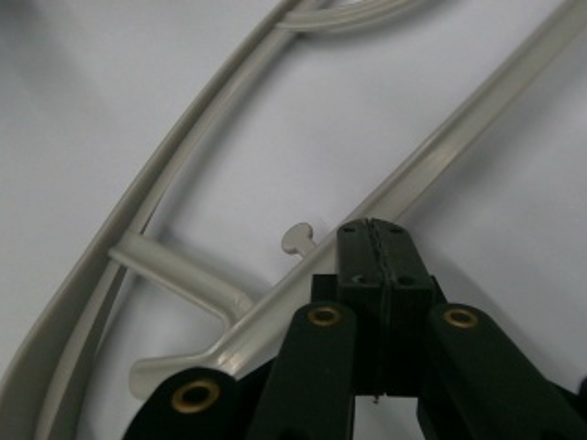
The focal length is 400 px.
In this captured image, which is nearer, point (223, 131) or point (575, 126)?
point (575, 126)

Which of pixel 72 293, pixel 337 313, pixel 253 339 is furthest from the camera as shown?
pixel 72 293

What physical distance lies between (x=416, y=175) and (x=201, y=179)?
0.089 meters

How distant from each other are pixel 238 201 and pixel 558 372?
12.0 cm

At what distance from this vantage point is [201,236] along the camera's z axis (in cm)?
15.7

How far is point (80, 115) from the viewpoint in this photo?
19.6 cm

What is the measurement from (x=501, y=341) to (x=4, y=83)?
0.257 meters

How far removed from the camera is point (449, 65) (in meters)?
0.151

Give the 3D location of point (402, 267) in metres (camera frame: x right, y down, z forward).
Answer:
(0.022, 0.010, 0.079)

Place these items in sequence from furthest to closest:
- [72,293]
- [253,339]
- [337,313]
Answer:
[72,293] → [253,339] → [337,313]

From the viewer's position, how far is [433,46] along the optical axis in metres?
0.155

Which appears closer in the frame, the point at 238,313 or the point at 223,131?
the point at 238,313

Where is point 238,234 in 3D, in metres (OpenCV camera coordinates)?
(-0.020, 0.005, 0.150)

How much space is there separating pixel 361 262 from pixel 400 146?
0.081 m

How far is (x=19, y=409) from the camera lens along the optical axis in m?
0.142

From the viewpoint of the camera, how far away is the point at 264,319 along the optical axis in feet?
0.384

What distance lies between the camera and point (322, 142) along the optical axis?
0.527 ft

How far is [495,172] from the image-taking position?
122 mm

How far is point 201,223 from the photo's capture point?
0.523ft

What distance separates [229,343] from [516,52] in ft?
0.463

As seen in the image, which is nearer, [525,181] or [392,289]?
[392,289]

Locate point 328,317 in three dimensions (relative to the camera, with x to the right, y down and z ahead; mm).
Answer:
(6, 17, 71)

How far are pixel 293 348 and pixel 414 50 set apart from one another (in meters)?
0.139
